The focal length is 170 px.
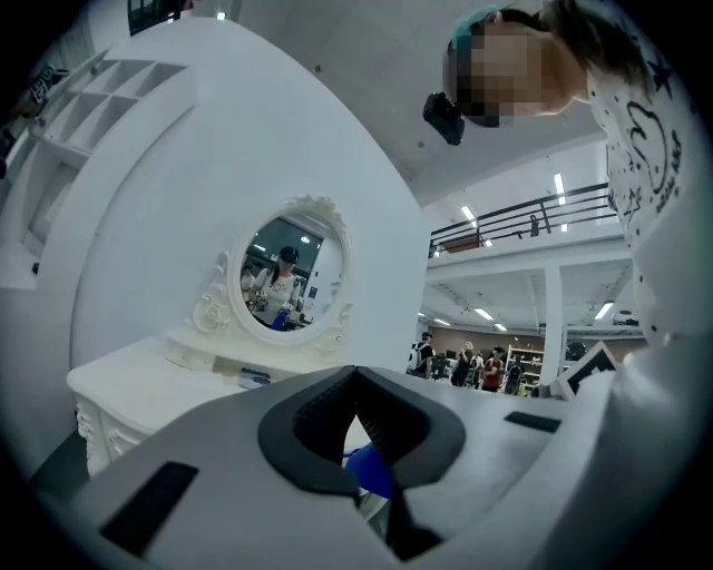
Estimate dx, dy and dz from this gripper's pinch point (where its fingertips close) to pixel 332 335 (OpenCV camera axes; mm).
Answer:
(-112, 177, 650)

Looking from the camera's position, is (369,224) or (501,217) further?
(501,217)

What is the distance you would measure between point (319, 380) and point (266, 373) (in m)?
0.59

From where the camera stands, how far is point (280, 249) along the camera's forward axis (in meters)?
0.69

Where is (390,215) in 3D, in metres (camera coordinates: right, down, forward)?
(0.231, -0.463, 1.041)

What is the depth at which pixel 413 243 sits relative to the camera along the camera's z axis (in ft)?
3.82

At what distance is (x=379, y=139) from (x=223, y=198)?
197.82 inches

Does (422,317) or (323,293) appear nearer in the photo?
(323,293)

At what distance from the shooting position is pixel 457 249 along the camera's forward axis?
327.9 cm

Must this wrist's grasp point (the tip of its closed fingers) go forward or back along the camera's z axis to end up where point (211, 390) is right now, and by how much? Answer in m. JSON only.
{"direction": "forward", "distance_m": 0.233}

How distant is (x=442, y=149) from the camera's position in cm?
348.3

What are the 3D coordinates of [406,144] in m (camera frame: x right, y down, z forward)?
(1.395, -3.896, 3.710)

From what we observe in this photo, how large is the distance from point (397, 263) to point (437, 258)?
269.9 centimetres

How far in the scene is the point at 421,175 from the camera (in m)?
4.46

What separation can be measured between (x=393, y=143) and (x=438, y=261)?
3.54 m

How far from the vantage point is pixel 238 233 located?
58.1 cm

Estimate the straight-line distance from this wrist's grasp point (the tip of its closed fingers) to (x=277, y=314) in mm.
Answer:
653

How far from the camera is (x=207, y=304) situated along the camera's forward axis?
501mm

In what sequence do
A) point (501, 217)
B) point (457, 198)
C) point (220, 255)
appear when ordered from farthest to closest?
point (457, 198) → point (501, 217) → point (220, 255)

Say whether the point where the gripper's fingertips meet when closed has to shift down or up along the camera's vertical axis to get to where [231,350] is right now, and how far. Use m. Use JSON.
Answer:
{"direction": "down", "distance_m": 0.172}

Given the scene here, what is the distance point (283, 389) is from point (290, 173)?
0.90m

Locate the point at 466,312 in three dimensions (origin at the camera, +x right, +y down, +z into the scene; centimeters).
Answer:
(355.4, 84.1, 479.9)

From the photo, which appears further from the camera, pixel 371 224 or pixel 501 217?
pixel 501 217

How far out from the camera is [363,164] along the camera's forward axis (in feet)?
3.10

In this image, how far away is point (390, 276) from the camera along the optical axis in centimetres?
100.3

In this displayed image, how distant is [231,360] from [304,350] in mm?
300

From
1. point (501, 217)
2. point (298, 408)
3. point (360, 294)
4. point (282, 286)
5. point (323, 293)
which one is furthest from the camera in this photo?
point (501, 217)
